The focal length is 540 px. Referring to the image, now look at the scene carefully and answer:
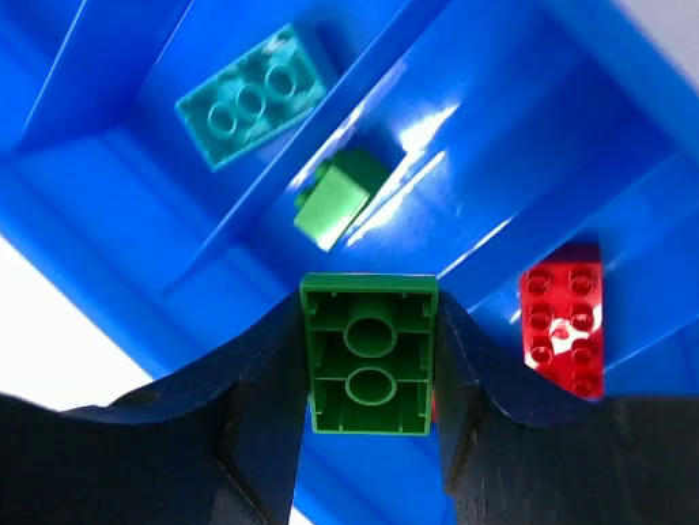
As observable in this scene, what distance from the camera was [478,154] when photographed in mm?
210

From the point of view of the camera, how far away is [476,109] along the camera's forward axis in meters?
0.203

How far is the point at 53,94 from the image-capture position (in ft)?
0.684

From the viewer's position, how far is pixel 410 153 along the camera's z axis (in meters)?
0.220

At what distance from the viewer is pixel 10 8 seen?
0.847 feet

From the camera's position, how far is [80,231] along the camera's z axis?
0.220 m

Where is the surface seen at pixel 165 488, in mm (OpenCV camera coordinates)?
(-20, 25, 61)

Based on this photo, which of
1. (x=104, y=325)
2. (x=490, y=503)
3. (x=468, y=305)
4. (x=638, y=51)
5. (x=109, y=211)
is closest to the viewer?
(x=490, y=503)

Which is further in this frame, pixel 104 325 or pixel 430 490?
pixel 430 490

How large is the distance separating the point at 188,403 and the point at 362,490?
176 millimetres

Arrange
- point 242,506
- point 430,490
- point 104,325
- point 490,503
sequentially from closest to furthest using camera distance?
1. point 490,503
2. point 242,506
3. point 104,325
4. point 430,490

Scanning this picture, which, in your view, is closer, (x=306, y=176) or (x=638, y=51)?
(x=638, y=51)

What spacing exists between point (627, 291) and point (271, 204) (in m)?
0.162

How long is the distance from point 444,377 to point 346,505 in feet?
0.450

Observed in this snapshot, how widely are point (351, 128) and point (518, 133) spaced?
69 mm

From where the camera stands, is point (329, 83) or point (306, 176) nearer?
point (329, 83)

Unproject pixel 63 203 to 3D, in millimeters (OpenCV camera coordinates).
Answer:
(-115, -24, 222)

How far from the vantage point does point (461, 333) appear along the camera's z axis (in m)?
0.108

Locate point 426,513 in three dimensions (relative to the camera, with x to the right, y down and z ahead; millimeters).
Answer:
(35, 113, 244)

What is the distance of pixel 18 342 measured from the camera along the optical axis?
1.243 ft

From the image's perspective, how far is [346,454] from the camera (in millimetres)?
236

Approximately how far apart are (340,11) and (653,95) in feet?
0.432

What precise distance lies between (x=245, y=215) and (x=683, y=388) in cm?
18.2
